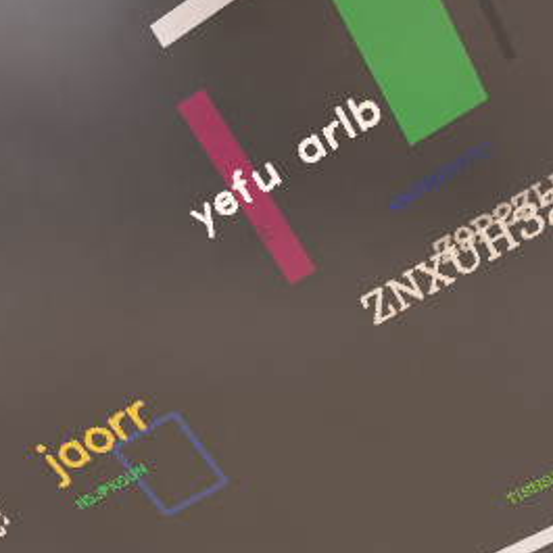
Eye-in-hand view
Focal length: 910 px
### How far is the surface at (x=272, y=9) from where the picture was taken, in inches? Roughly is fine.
About 5 inches.

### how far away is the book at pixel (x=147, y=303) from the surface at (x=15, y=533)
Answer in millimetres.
About 46 millimetres.

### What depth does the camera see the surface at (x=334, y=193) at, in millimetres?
About 126 millimetres.

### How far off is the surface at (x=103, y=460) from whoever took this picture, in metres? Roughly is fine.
About 0.14 metres.

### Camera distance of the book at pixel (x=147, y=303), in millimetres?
About 130 millimetres.

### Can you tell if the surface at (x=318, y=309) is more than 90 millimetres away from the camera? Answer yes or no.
Yes.

